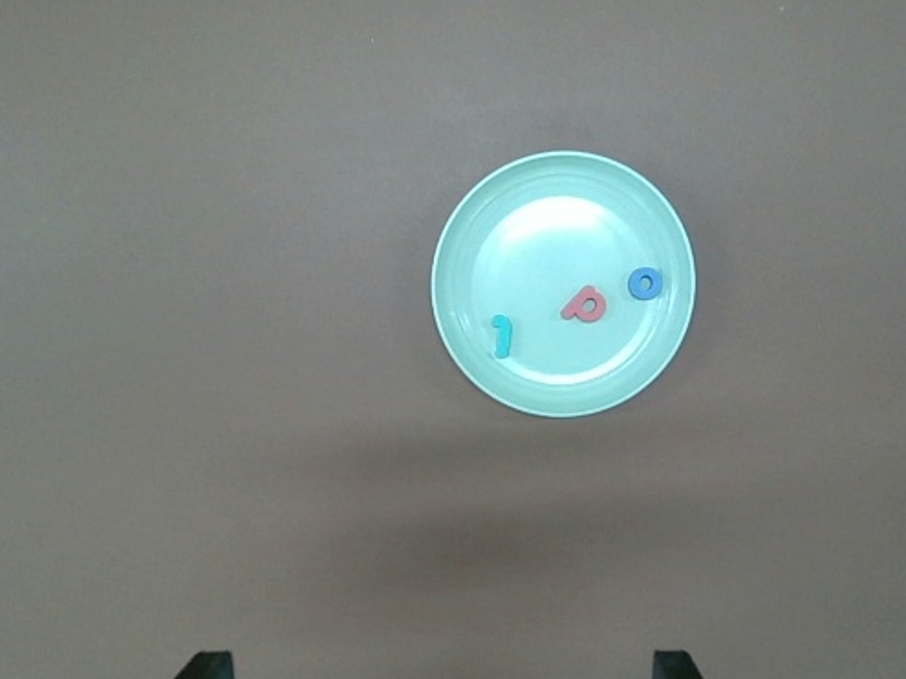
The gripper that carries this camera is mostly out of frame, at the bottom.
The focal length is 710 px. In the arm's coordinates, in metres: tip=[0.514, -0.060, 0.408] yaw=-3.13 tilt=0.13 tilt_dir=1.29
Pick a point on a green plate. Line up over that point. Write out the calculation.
Green plate: pixel (540, 218)
Spot straight below the gripper: (496, 371)
Gap right in the picture ≈ 0.036 m
Gap up in the picture ≈ 0.116 m
Picture right, in the arm's axes = (cos(yaw), sin(yaw)) = (cos(-3.13), sin(-3.13)) = (-1.000, -0.012)
Picture up, in the arm's axes = (-sin(yaw), cos(yaw)) = (0.012, -1.000)
Move = gap right · picture right + gap up · picture up = 0.036 · (-1.000, -0.012) + 0.116 · (0.012, -1.000) = (-0.035, -0.116) m
New position = tip + move = (0.514, -0.060) + (-0.035, -0.116) = (0.479, -0.176) m
Length of the move = √((-0.035)² + (-0.116)²) = 0.121 m
Lined up before the move (within 0.02 m)? 0.121 ≥ 0.02, so no
